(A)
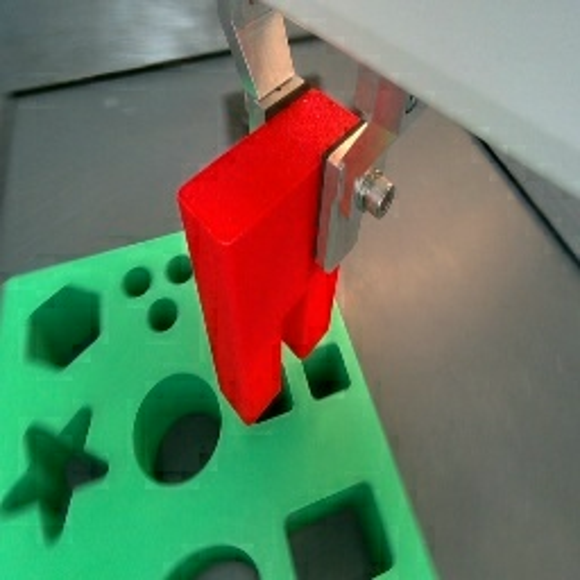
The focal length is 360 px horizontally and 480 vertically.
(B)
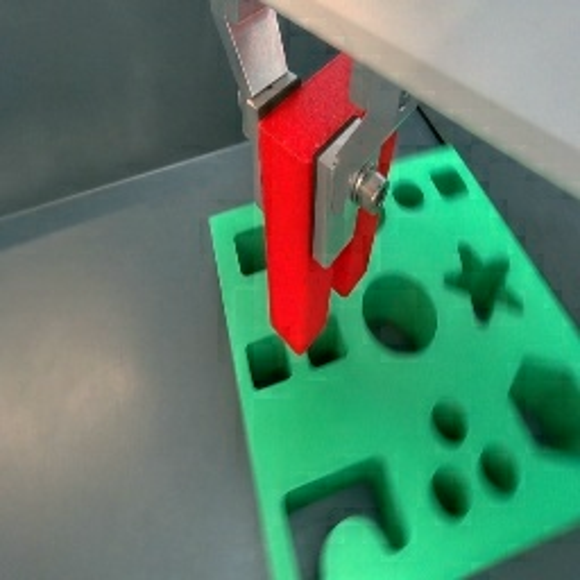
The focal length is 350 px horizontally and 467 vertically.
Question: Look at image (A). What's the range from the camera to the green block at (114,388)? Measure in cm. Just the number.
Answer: 22.1

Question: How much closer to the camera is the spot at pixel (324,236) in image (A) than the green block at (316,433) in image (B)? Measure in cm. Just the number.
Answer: 8.4

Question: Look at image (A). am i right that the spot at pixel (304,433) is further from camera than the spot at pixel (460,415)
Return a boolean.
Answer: False

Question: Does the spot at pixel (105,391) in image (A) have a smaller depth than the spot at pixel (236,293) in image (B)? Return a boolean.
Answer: True

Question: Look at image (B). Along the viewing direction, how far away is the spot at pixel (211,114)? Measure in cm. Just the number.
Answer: 38.2

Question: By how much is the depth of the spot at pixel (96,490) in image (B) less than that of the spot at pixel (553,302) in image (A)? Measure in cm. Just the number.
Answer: 7.3

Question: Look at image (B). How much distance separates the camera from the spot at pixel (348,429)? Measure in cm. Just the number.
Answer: 21.4

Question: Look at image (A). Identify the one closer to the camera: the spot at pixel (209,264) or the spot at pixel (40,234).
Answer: spot at pixel (209,264)

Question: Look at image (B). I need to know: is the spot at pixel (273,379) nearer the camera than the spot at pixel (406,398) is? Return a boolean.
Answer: False

